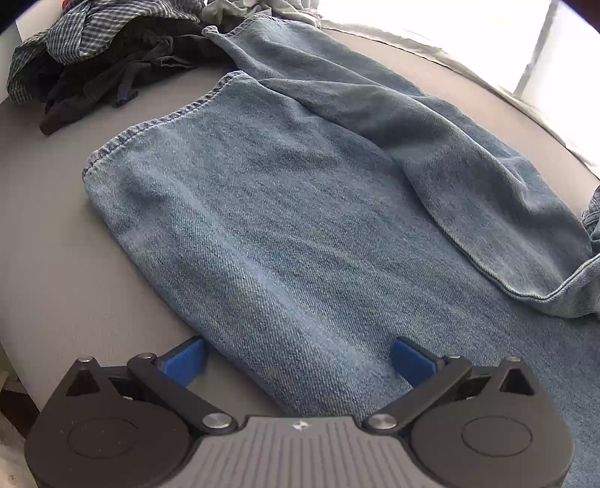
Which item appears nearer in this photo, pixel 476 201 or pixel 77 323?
pixel 77 323

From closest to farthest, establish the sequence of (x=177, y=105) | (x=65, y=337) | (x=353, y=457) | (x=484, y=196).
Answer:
(x=353, y=457), (x=65, y=337), (x=484, y=196), (x=177, y=105)

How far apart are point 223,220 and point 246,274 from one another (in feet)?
0.17

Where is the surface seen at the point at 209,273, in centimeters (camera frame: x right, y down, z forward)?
(-5.1, -0.1, 15.4)

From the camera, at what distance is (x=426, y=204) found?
18.9cm

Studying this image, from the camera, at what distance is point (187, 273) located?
15.7cm

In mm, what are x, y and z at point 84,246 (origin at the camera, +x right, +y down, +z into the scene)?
(-177, -23, 181)

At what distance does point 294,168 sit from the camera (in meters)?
0.20

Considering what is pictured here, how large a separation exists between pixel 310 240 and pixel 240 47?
1.030 feet

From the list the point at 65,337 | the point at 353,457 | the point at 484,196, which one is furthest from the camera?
the point at 484,196

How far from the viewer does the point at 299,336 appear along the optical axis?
0.14 meters

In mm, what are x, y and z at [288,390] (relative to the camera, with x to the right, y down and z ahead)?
(-5, 57, 128)

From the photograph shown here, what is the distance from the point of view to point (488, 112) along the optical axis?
0.29 meters

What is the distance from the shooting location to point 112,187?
190 millimetres

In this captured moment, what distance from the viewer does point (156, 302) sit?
0.16 metres

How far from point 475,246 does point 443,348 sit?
0.09m

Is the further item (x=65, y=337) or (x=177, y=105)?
(x=177, y=105)

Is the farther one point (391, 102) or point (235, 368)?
point (391, 102)

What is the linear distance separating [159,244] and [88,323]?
0.259 feet

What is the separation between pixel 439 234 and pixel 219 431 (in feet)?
0.61

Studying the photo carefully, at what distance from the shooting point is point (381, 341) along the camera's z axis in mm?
143

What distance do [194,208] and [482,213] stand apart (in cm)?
21.6

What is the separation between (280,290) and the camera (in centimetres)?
15.2
